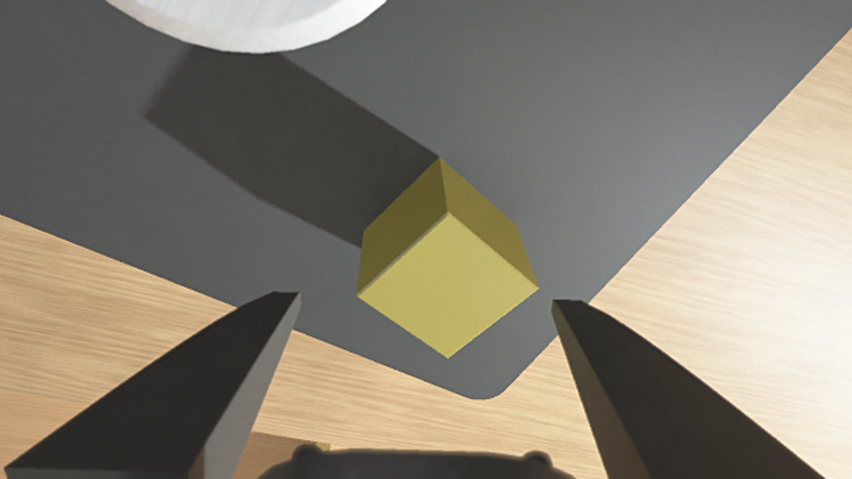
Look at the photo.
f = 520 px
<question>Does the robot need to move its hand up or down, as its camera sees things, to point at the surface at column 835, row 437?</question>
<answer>Down</answer>
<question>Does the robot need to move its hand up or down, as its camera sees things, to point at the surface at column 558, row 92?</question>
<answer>Up</answer>
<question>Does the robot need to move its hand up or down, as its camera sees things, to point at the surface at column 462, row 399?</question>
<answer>Down</answer>
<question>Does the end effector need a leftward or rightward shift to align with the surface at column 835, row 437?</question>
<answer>Right</answer>
